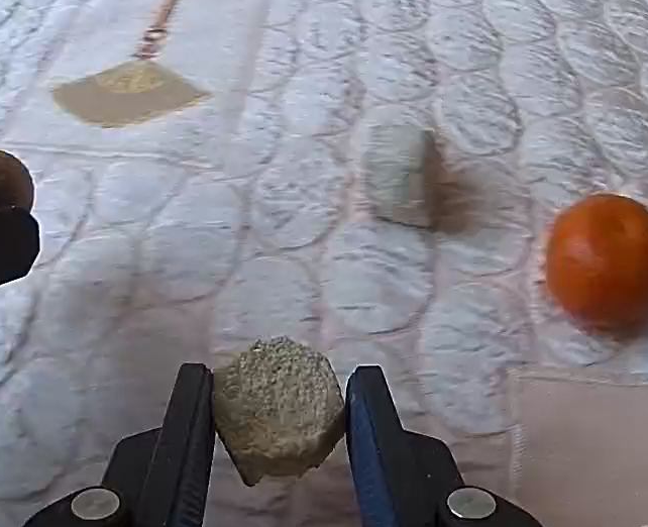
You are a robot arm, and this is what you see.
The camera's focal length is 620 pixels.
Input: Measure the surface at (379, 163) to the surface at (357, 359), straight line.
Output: Approximately 5.3 cm.
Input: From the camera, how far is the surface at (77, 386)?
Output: Approximately 15.8 cm.
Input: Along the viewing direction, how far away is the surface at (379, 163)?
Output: Approximately 16.7 cm.
